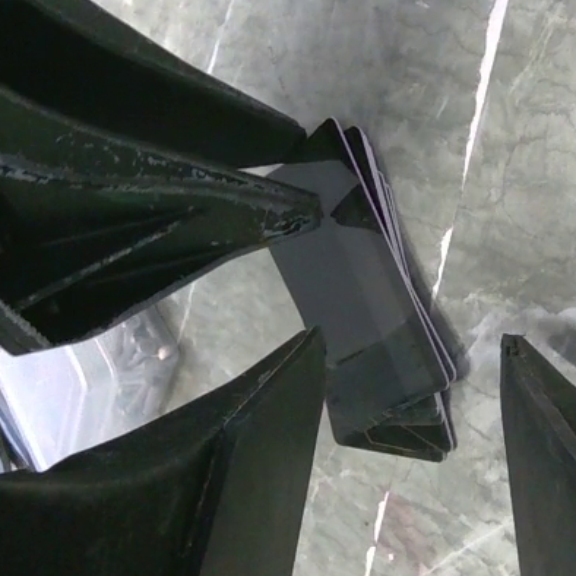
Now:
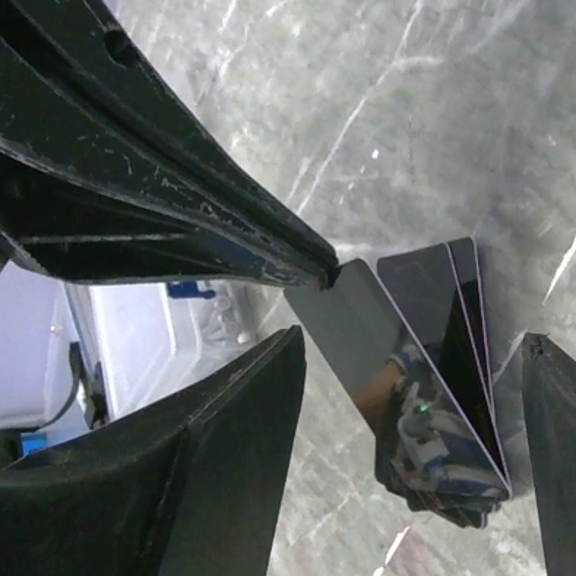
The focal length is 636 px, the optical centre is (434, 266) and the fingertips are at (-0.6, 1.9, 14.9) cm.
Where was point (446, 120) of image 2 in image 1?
[307, 29]
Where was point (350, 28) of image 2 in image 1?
out of view
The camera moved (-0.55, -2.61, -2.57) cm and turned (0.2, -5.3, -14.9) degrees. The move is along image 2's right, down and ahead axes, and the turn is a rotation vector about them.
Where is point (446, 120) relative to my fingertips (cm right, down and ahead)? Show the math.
Match in image 1: (307, 29)
Lens distortion: small
Corrected for the turn = (307, 29) rotated by (-0.2, 5.3, 14.9) degrees = (431, 17)
Disparity in y = 17 - 120 = -103 px
Pixels from centre = 17 - 266 = -249 px
Depth = (focal length × move down - pixels from centre × move ahead) / disparity = (636 × (-2.61) - (-249) × (-2.57)) / (-103) = (-1659.96 - 639.93) / (-103) = -2299.89 / (-103) = 22.3 cm
Right of the camera = (x - centre x) × depth / focal length = (446 - 434) × 22.3 / 636 = 0.4 cm
Down from the camera = (y - centre y) × depth / focal length = (120 - 266) × 22.3 / 636 = -5.1 cm
From the fingertips = (right, down, depth) - fingertips = (0.4, -5.1, 22.3) - (-0.6, 1.9, 14.9) = (1.0, -7.0, 7.4) cm
Between the fingers? no
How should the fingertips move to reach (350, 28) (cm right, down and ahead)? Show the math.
Match in image 1: out of view, so can't triangulate
Estimated depth ≈ 26.6 cm
Right of the camera = (x - centre x) × depth / focal length = (350 - 434) × 26.6 / 636 = -3.5 cm
Down from the camera = (y - centre y) × depth / focal length = (28 - 266) × 26.6 / 636 = -10.0 cm
From the fingertips = (right, down, depth) - fingertips = (-3.5, -10.0, 26.6) - (-0.6, 1.9, 14.9) = (-2.9, -11.9, 11.7) cm
Between the fingers? no
